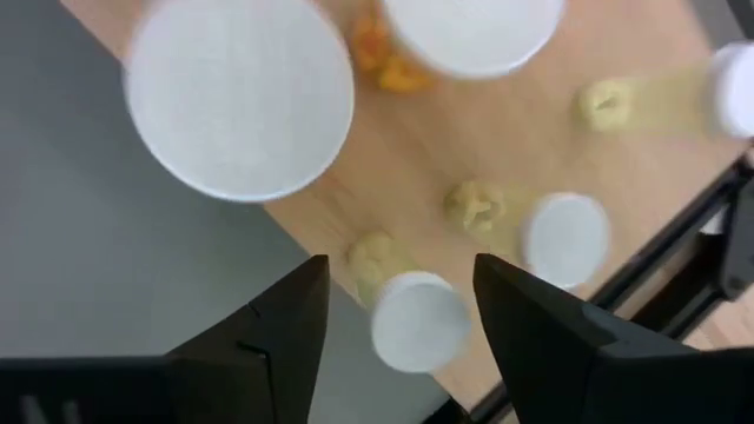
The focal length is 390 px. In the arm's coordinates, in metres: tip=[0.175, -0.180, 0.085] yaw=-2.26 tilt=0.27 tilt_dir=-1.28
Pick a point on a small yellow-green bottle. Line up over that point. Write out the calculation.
Small yellow-green bottle: at (421, 320)
Where the gripper would land: (412, 276)
Gap right in the image ≈ -0.003 m
Gap up in the image ≈ -0.005 m
Image right, in the arm's axes = (cos(yaw), sin(yaw)) = (cos(-2.26), sin(-2.26)) = (-0.636, -0.772)
Image up, in the arm's axes = (-sin(yaw), cos(yaw)) = (0.772, -0.636)
Move = gap right · image right + gap up · image up = -0.003 · (-0.636, -0.772) + (-0.005) · (0.772, -0.636) = (-0.002, 0.005) m
New position = tip + move = (0.175, -0.180) + (-0.002, 0.005) = (0.173, -0.175) m
Distance to move = √((-0.002)² + 0.005²) = 0.005 m
Already lined up (within 0.02 m)? 0.005 < 0.02, so yes
